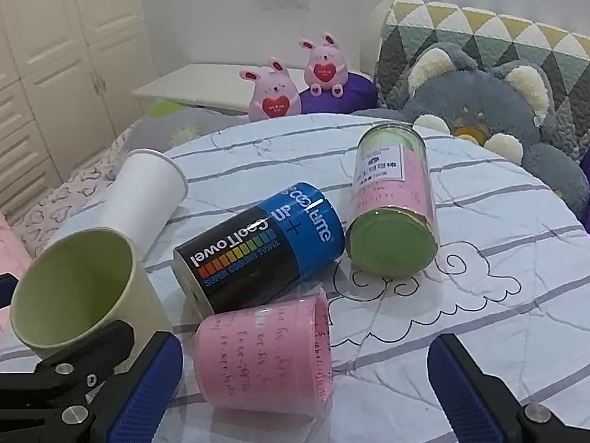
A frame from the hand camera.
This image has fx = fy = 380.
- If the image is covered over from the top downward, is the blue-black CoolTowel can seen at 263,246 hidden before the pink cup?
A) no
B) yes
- B) yes
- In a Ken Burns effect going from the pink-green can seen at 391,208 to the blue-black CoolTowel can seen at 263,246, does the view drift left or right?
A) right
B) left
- B) left
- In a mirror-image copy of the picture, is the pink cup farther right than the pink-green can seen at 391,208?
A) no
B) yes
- B) yes
